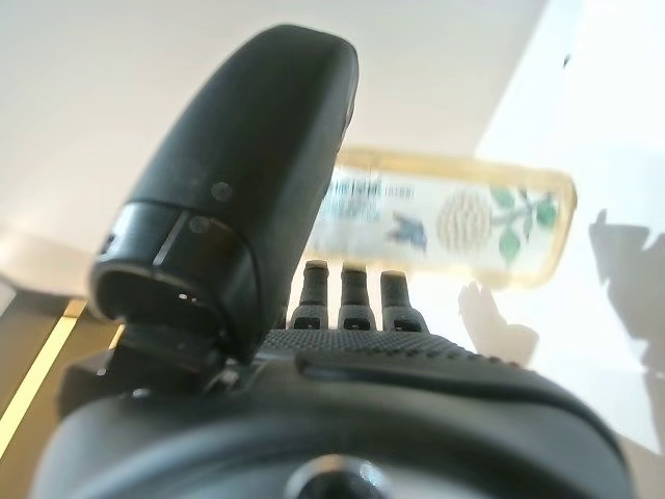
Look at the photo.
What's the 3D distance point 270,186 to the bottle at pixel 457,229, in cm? Estimated: 13.5 cm.
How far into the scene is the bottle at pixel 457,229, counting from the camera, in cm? About 16.6 cm.
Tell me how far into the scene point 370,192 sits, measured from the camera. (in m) I'd say 0.168 m.
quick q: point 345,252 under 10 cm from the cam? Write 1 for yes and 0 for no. 0
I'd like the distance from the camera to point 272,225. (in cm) Estimated at 6.2 cm.
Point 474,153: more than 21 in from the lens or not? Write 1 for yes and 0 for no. 0
